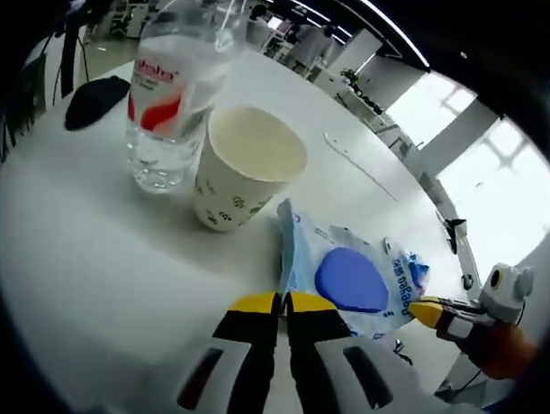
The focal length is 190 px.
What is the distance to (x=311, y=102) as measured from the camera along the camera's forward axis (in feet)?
1.692

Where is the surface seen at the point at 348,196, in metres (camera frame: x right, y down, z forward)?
(0.125, -0.018, 0.305)

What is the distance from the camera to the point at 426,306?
144 millimetres

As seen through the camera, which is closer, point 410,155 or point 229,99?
point 229,99

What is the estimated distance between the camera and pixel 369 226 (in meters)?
0.291

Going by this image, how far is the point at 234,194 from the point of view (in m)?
0.100

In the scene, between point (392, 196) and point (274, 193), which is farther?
point (392, 196)

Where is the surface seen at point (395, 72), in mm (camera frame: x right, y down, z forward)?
(3339, -3797, 3510)

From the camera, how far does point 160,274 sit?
109 mm

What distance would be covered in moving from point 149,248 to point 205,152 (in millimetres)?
83

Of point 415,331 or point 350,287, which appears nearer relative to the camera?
point 350,287

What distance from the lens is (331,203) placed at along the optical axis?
26.3 centimetres

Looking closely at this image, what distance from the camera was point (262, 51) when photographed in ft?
6.211

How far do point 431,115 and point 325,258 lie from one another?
162.37 inches

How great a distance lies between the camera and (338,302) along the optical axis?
0.472 feet

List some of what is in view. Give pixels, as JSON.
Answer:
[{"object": "black mouse", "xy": [94, 101]}, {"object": "water bottle", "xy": [170, 104]}, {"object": "paper cup", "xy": [247, 167]}]

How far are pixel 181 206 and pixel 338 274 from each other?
152mm

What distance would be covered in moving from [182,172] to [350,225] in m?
0.228
